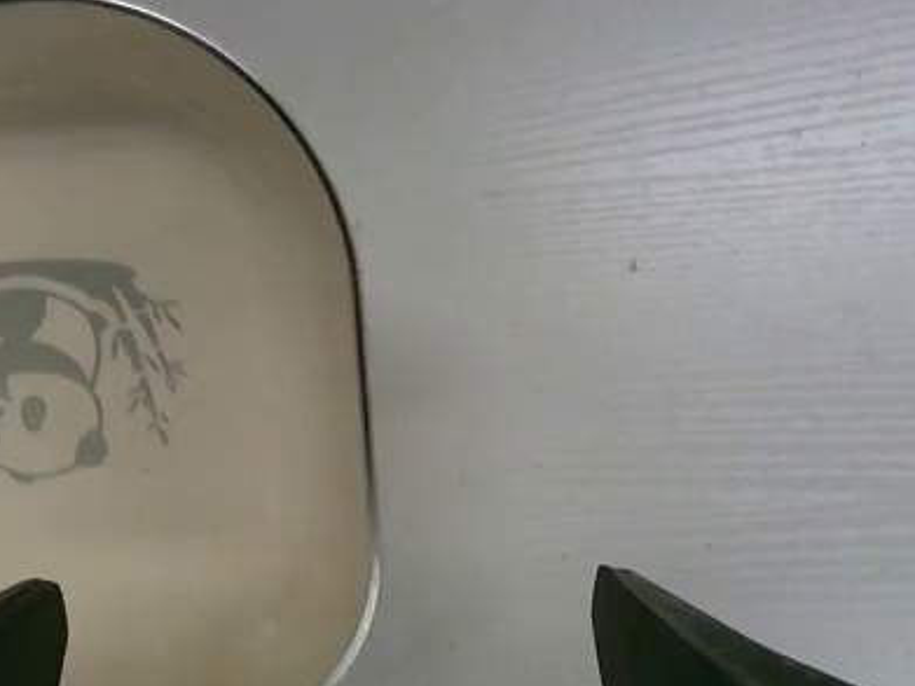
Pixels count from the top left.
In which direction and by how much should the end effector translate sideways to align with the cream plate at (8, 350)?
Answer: 6.9 cm left.
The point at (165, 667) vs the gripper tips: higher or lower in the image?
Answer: Lower.
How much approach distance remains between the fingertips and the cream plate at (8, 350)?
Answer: 6.5 cm.
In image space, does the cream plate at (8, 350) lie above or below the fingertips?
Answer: Above.
